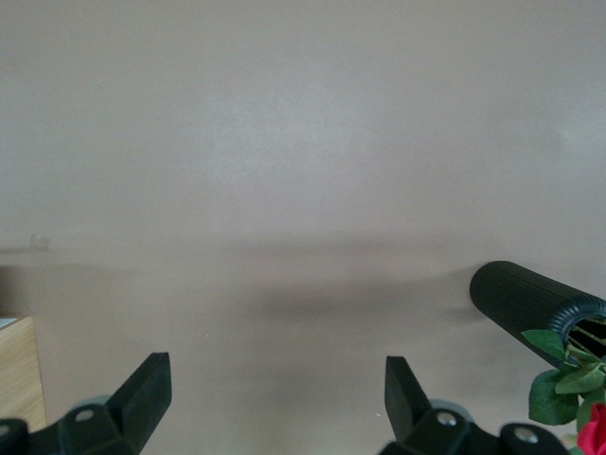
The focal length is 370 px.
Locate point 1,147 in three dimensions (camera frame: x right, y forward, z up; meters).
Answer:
(-0.467, 0.558, 0.125)

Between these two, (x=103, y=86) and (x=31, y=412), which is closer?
(x=103, y=86)

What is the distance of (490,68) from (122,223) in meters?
0.617

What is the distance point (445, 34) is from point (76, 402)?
83.9 centimetres

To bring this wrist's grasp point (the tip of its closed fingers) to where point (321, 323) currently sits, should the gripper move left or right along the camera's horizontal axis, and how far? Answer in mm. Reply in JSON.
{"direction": "right", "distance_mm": 37}

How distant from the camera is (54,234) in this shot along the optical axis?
0.576 m

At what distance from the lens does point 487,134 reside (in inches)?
22.29

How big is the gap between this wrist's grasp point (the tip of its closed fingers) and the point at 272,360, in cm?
47.5

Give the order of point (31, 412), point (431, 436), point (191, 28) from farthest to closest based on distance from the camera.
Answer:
point (31, 412) → point (191, 28) → point (431, 436)

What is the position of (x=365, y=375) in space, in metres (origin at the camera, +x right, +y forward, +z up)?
(0.100, 0.615, -0.247)

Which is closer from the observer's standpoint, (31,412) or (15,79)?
(15,79)

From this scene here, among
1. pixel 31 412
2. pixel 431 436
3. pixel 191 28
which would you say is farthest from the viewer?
pixel 31 412

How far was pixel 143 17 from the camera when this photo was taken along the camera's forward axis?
1.757 ft

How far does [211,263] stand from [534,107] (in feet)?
1.838

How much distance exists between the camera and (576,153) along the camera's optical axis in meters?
0.572

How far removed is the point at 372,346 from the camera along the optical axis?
60.8cm

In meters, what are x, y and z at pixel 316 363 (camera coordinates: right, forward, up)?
(0.019, 0.611, -0.224)

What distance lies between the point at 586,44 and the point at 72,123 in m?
0.790

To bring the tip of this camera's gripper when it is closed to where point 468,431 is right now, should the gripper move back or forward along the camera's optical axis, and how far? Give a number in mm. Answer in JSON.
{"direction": "back", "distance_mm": 62}

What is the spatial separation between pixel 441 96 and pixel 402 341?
39.6 cm

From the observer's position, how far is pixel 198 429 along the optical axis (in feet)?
2.044

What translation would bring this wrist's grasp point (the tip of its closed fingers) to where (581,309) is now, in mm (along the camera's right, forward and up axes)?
(321, 243, -30)

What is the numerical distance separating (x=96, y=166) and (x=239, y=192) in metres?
0.225

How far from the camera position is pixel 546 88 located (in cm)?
55.8

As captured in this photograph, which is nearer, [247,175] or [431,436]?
[431,436]

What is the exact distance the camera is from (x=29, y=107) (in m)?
0.550

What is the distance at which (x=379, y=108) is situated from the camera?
0.558 meters
